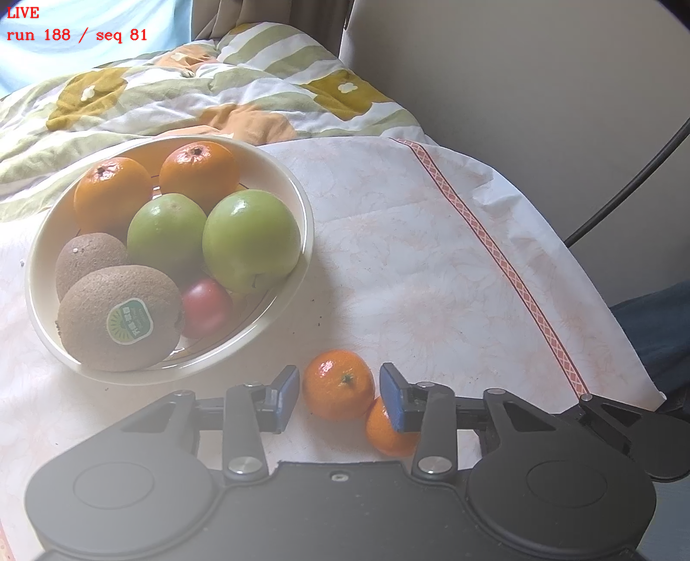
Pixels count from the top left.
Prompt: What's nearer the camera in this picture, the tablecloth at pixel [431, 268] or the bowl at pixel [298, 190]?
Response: bowl

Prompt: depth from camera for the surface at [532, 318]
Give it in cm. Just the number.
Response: 24.8

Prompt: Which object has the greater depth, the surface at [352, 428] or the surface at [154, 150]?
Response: surface at [154, 150]

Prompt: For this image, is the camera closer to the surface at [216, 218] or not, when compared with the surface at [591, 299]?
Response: Yep.

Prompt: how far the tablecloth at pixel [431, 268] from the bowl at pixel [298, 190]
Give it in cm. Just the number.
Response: 11.9

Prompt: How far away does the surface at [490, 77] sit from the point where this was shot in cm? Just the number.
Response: 62.4

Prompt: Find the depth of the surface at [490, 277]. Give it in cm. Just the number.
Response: 25.8

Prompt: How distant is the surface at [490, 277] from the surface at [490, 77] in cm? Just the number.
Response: 72.0

